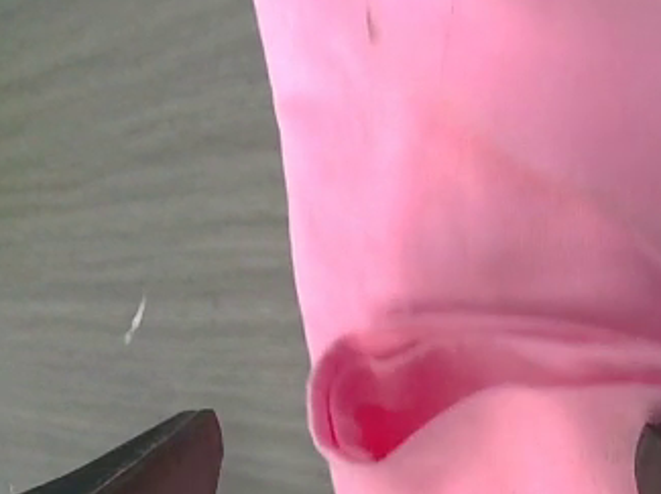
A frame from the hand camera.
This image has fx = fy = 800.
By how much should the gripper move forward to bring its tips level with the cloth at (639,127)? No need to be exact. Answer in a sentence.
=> For the fingertips to be even with the cloth at (639,127), the arm must advance 3 cm.
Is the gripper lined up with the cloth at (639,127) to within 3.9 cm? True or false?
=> False.
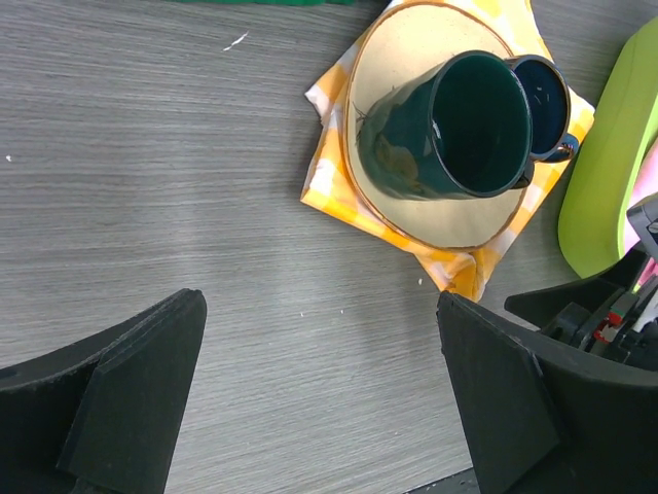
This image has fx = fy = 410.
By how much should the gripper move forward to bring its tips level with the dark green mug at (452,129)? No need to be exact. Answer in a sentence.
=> For the fingertips to be even with the dark green mug at (452,129), the arm must advance 19 cm.
